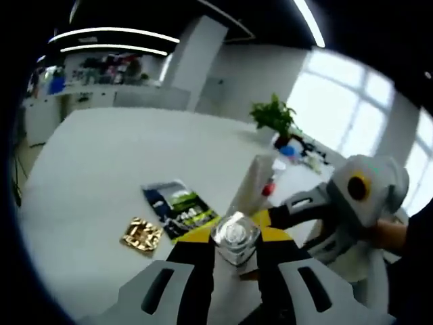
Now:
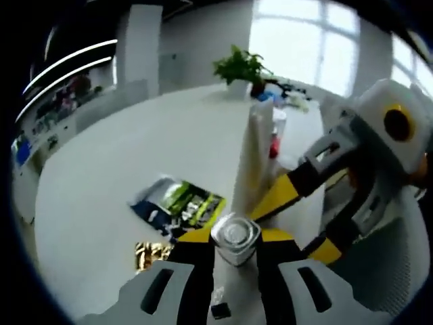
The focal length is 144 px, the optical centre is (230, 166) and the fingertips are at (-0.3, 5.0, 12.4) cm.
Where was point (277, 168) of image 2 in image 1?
[266, 204]
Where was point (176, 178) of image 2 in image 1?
[188, 187]
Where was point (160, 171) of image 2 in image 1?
[176, 176]
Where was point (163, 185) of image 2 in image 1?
[174, 186]
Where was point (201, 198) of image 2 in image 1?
[201, 209]
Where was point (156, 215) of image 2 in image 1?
[161, 205]
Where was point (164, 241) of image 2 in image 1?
[159, 225]
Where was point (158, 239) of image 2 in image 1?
[155, 222]
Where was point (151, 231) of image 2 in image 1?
[152, 214]
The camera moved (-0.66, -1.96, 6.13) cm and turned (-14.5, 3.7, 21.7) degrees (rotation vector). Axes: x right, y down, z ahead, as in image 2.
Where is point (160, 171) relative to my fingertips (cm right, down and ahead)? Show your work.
In image 1: (176, 176)
Lens distortion: small
Corrected for the turn = (176, 176) rotated by (14.5, -3.7, -21.7) degrees = (166, 162)
Disparity in y = 162 − 171 = -9 px, too small to triangulate
Depth by eye ≈ 29.5 cm
Right of the camera ≈ -15.6 cm
Down from the camera ≈ 1.1 cm
From the fingertips = (right, down, depth) − fingertips = (-15.6, 1.1, 29.5) − (-0.3, 5.0, 12.4) = (-15.3, -3.9, 17.1) cm
Between the fingers? no
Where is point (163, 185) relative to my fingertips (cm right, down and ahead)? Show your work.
In image 1: (174, 186)
Lens distortion: too large to triangulate
Depth by eye ≈ 26.4 cm
Right of the camera ≈ -13.4 cm
Down from the camera ≈ 3.7 cm
From the fingertips = (right, down, depth) − fingertips = (-13.4, 3.7, 26.4) − (-0.3, 5.0, 12.4) = (-13.1, -1.3, 14.0) cm
Between the fingers? no
